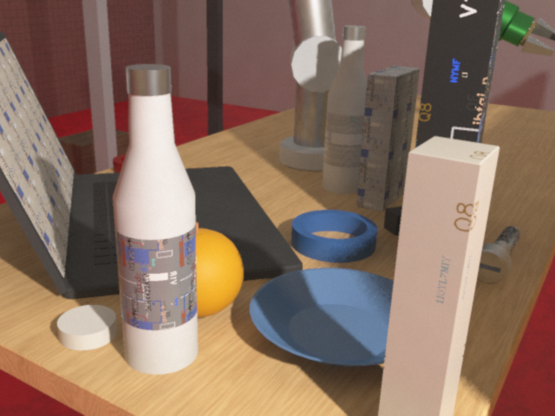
Pick the nearer of the bottle at pixel (155, 232) and the bolt at pixel (498, 256).
(1) the bolt (2) the bottle
(2) the bottle

Let me know the depth of point (168, 150).
(1) 29.4 inches (2) 53.3 inches (3) 96.5 inches (4) 16.2 inches
(4) 16.2 inches

does point (480, 24) sit closer to the lens than point (94, 1) does
(1) No (2) Yes
(2) Yes

Looking at this photo, would you say point (329, 310) is nearer to the camera than point (108, 242)?
(1) No (2) Yes
(2) Yes

